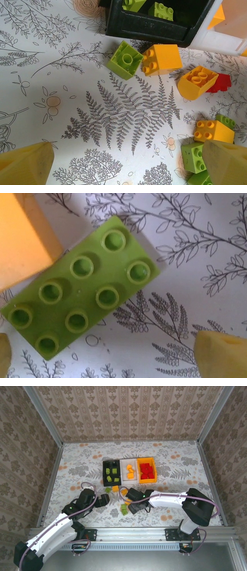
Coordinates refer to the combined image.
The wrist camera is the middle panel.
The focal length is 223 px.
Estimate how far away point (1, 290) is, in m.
0.069
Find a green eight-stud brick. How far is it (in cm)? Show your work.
Pixel: (82, 295)
Opposite edges: (23, 336), (137, 243)
Span in pixels = √((137 - 23)² + (336 - 243)²) = 147 px
True span ≈ 6.3 cm
Depth = focal length · true span / span in pixels = 223 · 6.3 / 147 = 9.6 cm
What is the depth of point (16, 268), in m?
0.068
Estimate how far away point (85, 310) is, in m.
0.095
